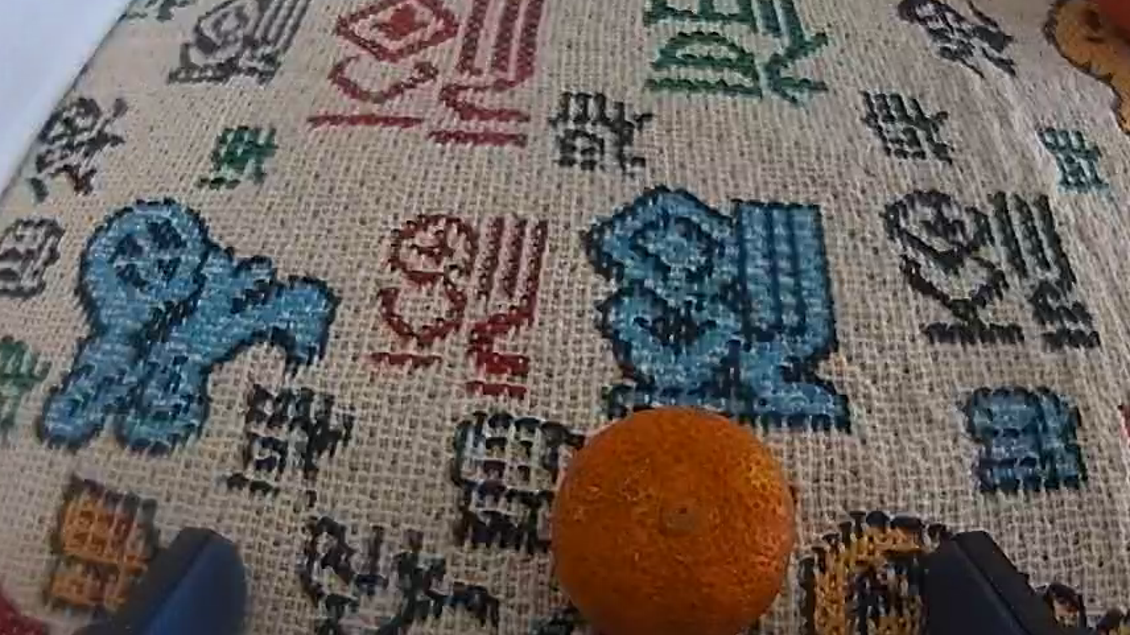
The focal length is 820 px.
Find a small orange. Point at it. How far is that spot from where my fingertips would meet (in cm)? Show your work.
Where the fingertips would meet: at (578, 519), depth: about 13.1 cm
Small orange: at (675, 515), depth: about 9.2 cm
Forward = object depth - fingertip depth = 9.2 - 13.1 = -3.9 cm
Right of the fingertips: about 1.1 cm
Down from the fingertips: about -1.1 cm
Straight-line distance = sqrt(forward^2 + right^2 + down^2) = sqrt((-3.9)^2 + 1.1^2 + (-1.1)^2) = 4.2 cm
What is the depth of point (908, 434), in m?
0.123
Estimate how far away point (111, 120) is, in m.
0.173
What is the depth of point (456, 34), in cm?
18.7
